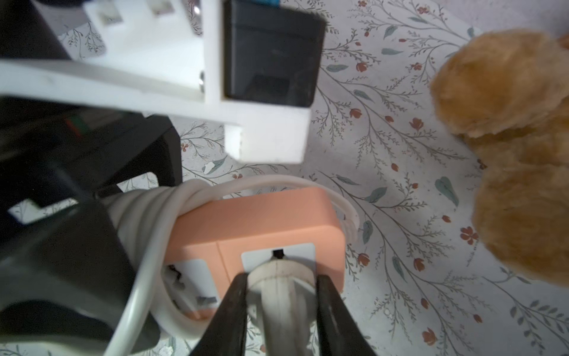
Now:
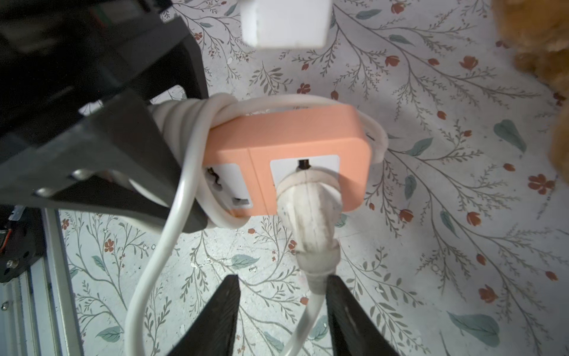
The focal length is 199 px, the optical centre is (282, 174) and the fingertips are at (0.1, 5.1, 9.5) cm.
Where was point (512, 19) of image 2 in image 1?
[444, 109]
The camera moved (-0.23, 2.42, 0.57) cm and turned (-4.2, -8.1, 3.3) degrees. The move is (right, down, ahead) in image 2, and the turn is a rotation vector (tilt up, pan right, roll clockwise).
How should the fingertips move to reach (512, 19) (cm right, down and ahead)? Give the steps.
Match in image 1: (444, 109)
Lens distortion: small, but non-square pixels can throw off triangulation
Depth: about 12.0 cm
Right of the camera: about 14.0 cm
Down from the camera: about -8.7 cm
Offset = (right, down, depth) - fingertips = (14.0, -8.7, 12.0) - (0.1, 5.1, 9.5) = (13.9, -13.8, 2.5) cm
Would the fingertips close on that exact spot? no
